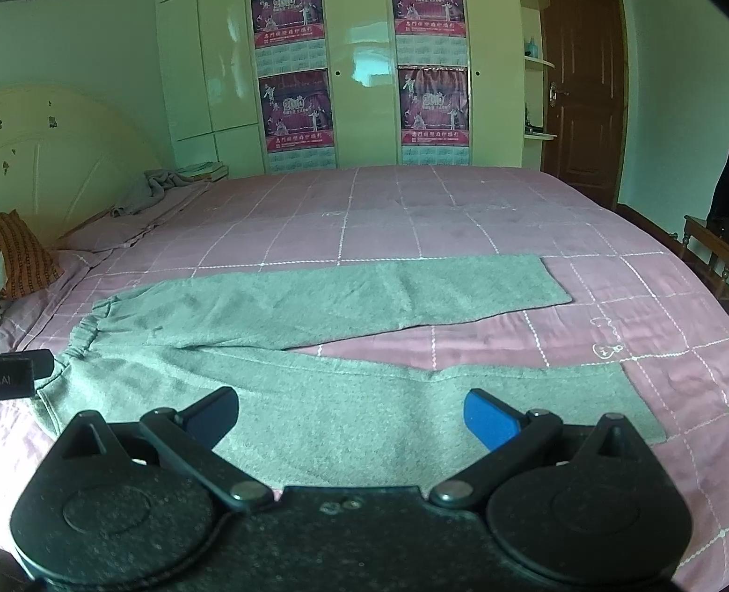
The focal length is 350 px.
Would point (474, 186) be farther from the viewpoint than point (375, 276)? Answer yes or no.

yes

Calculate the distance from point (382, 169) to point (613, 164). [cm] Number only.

211.1

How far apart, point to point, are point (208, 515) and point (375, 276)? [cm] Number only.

56.1

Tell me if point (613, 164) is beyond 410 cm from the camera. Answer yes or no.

no

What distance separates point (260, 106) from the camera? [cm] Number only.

163.3

